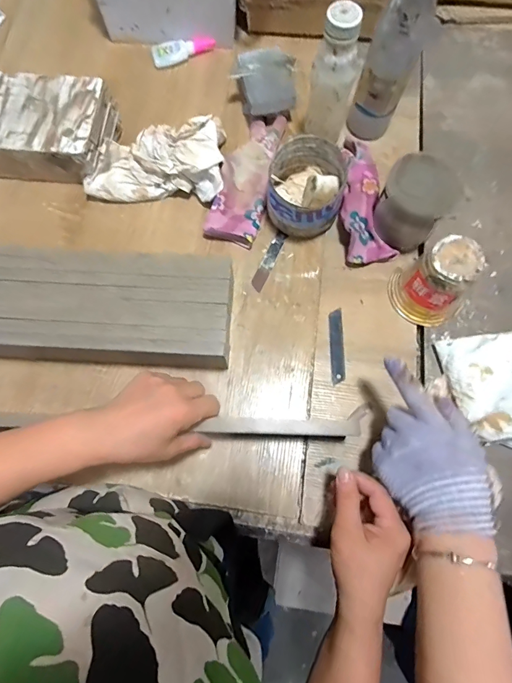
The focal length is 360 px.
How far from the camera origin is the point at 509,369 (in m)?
0.432

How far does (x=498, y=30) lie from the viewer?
0.612m

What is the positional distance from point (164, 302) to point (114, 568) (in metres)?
0.272

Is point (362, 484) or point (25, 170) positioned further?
point (25, 170)

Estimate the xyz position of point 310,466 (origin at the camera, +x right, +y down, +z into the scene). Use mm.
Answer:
(65, 148, 427)

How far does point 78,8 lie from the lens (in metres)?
0.626

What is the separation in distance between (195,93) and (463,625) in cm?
74.3

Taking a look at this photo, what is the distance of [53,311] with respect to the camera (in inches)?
16.30

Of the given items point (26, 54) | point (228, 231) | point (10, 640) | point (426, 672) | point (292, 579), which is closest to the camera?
point (10, 640)

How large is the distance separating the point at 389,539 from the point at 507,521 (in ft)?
0.629

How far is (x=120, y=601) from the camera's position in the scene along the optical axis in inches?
8.14

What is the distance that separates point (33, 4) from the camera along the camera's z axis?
2.069 feet

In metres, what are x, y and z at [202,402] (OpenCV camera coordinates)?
(-0.054, 0.061, 0.366)

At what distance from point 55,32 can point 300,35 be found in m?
0.416

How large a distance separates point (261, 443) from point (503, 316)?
355 millimetres

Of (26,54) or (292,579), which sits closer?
(26,54)

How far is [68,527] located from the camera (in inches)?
9.66

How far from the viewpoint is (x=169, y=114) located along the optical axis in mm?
572

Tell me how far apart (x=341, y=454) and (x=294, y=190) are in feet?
1.162

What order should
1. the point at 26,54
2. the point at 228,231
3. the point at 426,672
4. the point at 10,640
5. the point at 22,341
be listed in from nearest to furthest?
the point at 10,640, the point at 426,672, the point at 22,341, the point at 228,231, the point at 26,54

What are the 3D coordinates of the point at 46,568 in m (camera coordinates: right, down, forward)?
(-0.118, 0.128, 0.205)

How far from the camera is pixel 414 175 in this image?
419 mm

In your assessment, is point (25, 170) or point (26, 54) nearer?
point (25, 170)
